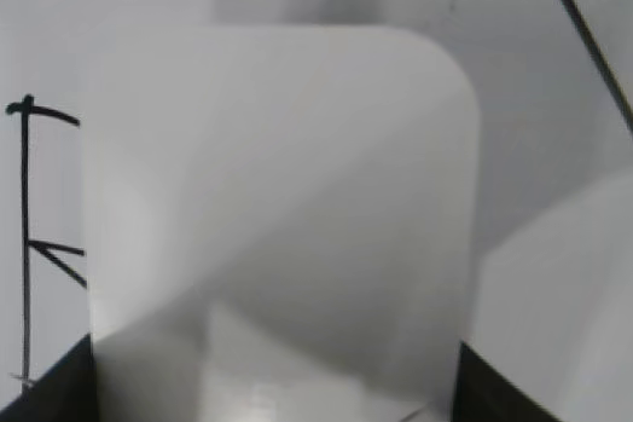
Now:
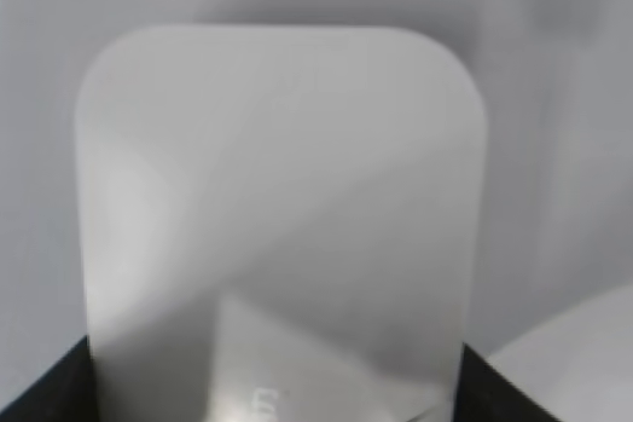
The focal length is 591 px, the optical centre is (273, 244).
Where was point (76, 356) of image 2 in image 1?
on the gripper
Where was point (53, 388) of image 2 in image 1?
on the gripper
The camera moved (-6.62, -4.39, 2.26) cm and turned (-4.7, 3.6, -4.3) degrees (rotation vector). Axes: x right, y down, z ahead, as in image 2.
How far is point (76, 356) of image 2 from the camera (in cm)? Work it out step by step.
Same point in image 1: it moves with the camera, so can't triangulate
Estimated depth ≈ 10.2 cm
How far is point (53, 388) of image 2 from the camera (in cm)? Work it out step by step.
Same point in image 1: it moves with the camera, so can't triangulate
Estimated depth ≈ 9.2 cm
